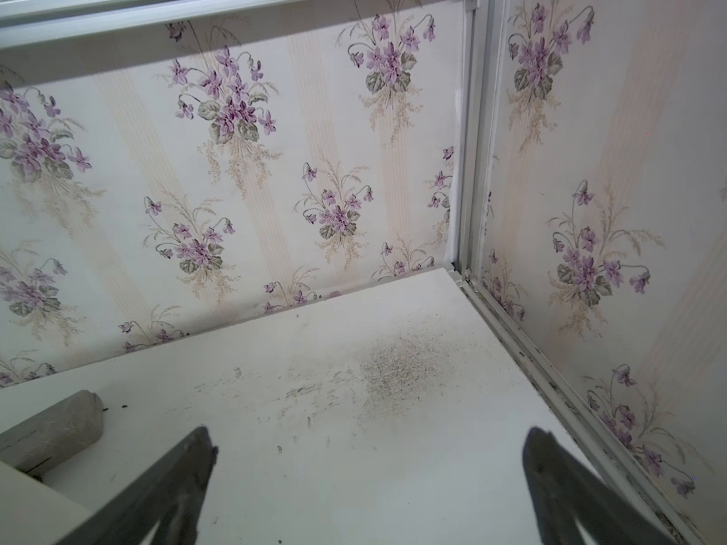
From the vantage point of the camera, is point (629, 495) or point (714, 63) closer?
point (714, 63)

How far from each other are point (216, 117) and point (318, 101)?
5.34 inches

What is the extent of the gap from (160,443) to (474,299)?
0.48 meters

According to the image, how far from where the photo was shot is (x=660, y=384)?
294 millimetres

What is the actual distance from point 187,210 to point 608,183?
0.53 metres

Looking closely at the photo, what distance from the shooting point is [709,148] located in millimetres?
223

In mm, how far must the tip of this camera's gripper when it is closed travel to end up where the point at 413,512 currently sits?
249

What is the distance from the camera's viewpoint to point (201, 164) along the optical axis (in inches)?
16.91

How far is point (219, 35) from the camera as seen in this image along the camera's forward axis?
355mm

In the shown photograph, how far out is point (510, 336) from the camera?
47.3 centimetres

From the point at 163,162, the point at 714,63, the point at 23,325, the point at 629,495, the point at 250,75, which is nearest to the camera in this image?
the point at 714,63

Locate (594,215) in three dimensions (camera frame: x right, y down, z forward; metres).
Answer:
(0.247, -0.057, 0.326)

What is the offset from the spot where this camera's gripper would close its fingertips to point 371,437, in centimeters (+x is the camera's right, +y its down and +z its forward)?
(0.8, 12.1, 24.4)

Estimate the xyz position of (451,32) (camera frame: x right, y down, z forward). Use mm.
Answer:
(117, -297, 404)

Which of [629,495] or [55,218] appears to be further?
[55,218]

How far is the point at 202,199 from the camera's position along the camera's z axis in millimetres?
454

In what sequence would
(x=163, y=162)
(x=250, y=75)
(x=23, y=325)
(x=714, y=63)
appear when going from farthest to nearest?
(x=23, y=325) > (x=163, y=162) > (x=250, y=75) > (x=714, y=63)

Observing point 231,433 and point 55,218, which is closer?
point 231,433

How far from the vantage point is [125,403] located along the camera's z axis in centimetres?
41.3

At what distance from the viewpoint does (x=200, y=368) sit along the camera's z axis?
0.45 m

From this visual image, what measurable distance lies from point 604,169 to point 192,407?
537 millimetres

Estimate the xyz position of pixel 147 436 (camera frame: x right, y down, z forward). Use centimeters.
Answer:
(-26.3, 18.6, 37.2)

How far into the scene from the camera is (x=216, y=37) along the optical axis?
0.36 meters

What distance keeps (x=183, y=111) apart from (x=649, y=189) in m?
0.51

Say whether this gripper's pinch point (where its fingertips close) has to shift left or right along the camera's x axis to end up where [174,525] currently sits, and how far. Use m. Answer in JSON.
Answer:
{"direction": "left", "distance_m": 0.051}

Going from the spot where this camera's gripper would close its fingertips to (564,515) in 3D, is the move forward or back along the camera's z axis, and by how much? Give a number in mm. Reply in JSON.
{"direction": "back", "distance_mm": 17}

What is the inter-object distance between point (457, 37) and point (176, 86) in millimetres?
366
